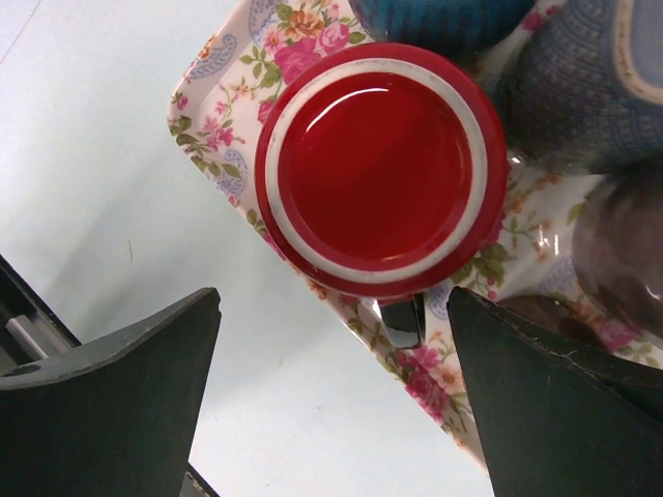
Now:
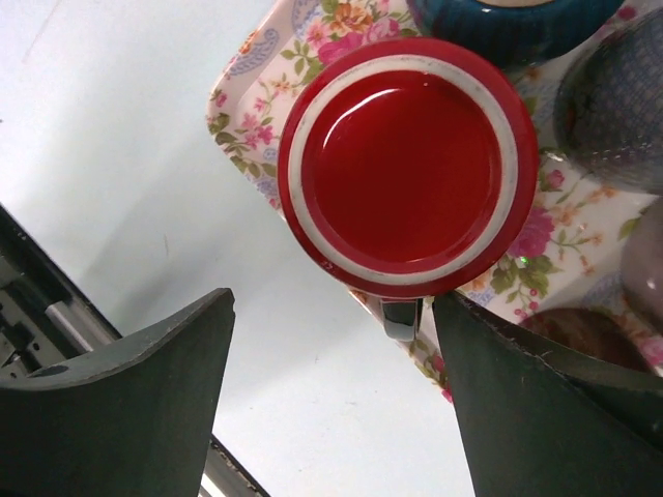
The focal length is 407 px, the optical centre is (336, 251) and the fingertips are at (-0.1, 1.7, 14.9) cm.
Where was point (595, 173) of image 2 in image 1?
[539, 160]
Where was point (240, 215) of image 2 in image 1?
[203, 216]
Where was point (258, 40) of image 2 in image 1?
[217, 46]
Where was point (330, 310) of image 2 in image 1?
[294, 313]
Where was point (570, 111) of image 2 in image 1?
[506, 97]
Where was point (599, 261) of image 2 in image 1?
[550, 247]
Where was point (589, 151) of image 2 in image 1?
[531, 139]
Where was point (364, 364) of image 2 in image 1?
[328, 366]
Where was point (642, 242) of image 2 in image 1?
[590, 226]
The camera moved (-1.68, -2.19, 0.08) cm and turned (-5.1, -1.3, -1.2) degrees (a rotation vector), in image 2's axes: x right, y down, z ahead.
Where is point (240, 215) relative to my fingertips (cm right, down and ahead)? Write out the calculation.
In image 1: (203, 216)
Lens distortion: small
With the camera's turn undone = (203, 216) rotated by (5.1, 1.3, 1.2) degrees = (213, 177)
Parallax in y = 177 − 215 = -38 px
Pixels from centre = 177 − 251 = -74 px
Depth = (focal length × move down − pixels from centre × move ahead) / parallax = (407 × (-2.19) − (-74) × 0.08) / (-38) = (-891.33 − (-5.92)) / (-38) = -885.41 / (-38) = 23.3 cm
Right of the camera = (x − centre x) × depth / focal length = (240 − 336) × 23.3 / 407 = -5.5 cm
Down from the camera = (y − centre y) × depth / focal length = (215 − 251) × 23.3 / 407 = -2.1 cm
From the fingertips = (right, down, depth) − fingertips = (-5.5, -2.1, 23.3) − (-0.1, 1.7, 14.9) = (-5.4, -3.8, 8.4) cm
Between the fingers? no
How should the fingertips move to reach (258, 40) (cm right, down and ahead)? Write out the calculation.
In image 1: (217, 46)
Lens distortion: small
With the camera's turn undone = (217, 46) rotated by (5.1, 1.3, 1.2) degrees = (226, -3)
Parallax in y = -3 − 40 = -43 px
Pixels from centre = -3 − 251 = -254 px
Depth = (focal length × move down − pixels from centre × move ahead) / parallax = (407 × (-2.19) − (-254) × 0.08) / (-43) = (-891.33 − (-20.32)) / (-43) = -871.01 / (-43) = 20.3 cm
Right of the camera = (x − centre x) × depth / focal length = (258 − 336) × 20.3 / 407 = -3.9 cm
Down from the camera = (y − centre y) × depth / focal length = (40 − 251) × 20.3 / 407 = -10.5 cm
From the fingertips = (right, down, depth) − fingertips = (-3.9, -10.5, 20.3) − (-0.1, 1.7, 14.9) = (-3.8, -12.2, 5.4) cm
Between the fingers? no
